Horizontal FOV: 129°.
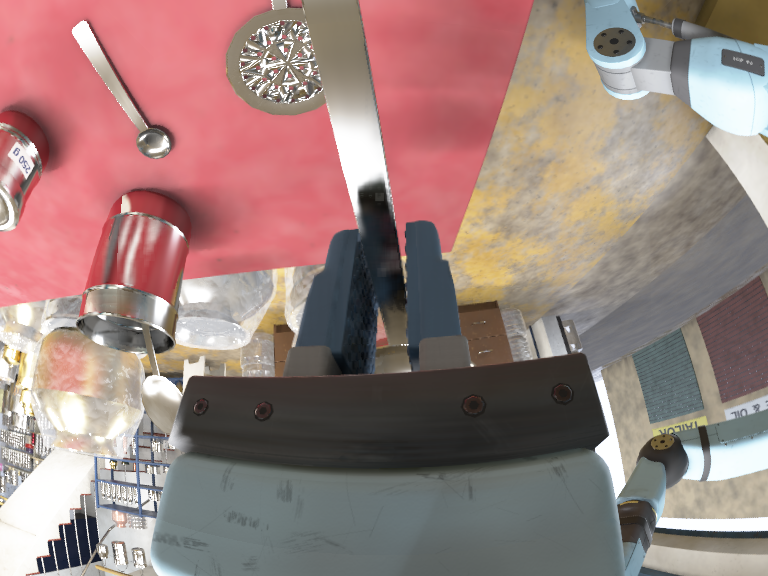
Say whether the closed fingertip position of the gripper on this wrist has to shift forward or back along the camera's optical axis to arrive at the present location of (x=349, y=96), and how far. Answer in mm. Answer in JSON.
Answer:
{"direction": "back", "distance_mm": 50}

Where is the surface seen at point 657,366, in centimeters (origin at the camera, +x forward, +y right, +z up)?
(801.5, 852.5, -244.7)

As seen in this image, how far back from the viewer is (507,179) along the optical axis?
151.3 centimetres

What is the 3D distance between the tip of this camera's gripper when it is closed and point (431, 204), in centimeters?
29.5

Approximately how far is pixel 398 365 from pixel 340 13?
0.517ft

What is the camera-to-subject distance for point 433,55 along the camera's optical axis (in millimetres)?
231

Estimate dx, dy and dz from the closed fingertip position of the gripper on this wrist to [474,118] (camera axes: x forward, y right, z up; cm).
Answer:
(16.3, 8.5, 15.5)

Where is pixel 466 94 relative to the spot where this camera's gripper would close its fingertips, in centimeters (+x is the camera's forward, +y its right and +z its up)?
(13.7, 7.2, 16.6)

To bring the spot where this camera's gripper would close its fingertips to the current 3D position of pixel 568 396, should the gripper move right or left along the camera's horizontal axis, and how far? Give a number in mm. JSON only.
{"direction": "right", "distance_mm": 33}

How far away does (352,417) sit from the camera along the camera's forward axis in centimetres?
6.3

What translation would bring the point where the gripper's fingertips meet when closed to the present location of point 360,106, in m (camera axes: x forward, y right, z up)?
(-0.048, -0.009, 0.040)

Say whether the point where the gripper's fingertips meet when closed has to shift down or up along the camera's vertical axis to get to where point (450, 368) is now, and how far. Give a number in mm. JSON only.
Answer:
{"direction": "down", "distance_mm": 26}

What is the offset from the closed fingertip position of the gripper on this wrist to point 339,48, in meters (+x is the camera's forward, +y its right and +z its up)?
(-0.058, -0.014, 0.053)

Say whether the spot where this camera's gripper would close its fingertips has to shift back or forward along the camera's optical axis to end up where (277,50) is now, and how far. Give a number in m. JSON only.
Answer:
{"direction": "forward", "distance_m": 0.076}

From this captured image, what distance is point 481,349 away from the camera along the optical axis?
261.1cm

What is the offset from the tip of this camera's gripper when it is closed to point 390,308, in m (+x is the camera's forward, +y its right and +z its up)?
(-0.005, 0.000, -0.017)

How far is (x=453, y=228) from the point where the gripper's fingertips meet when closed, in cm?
34.6

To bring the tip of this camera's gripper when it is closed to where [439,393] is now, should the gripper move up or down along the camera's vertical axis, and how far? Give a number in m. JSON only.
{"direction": "down", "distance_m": 0.030}
